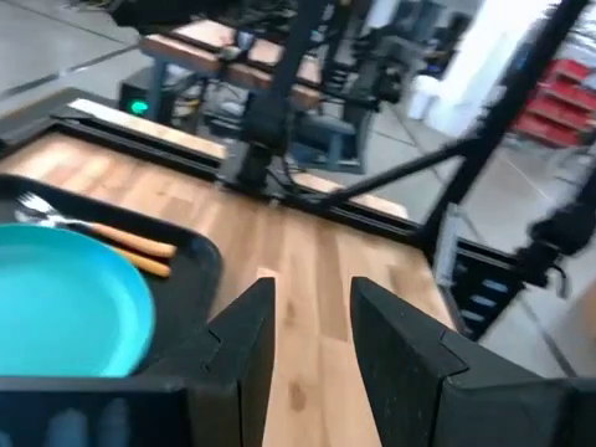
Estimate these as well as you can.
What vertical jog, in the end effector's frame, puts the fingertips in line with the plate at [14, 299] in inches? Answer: Moving 5.9 inches down aligns it.
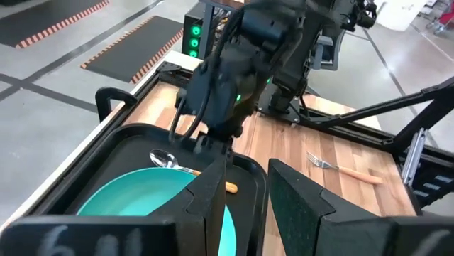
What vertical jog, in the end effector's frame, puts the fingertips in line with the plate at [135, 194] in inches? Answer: Moving 7.8 inches down aligns it.
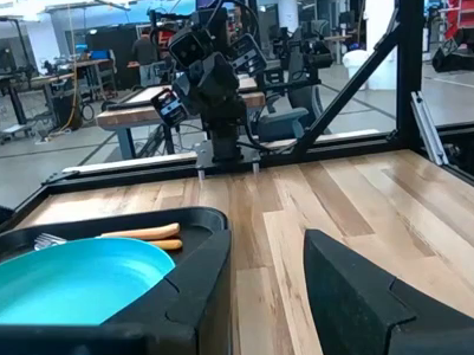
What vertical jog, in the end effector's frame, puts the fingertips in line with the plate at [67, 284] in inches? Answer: Moving 8.1 inches down aligns it.
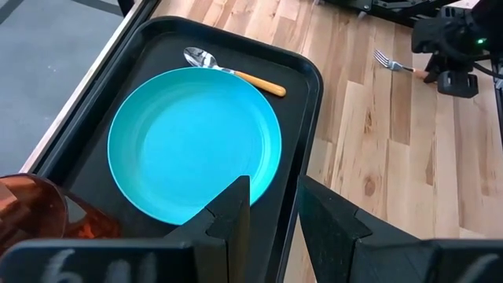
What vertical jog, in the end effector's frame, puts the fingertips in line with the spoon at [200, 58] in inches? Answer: Moving 1.7 inches up aligns it.
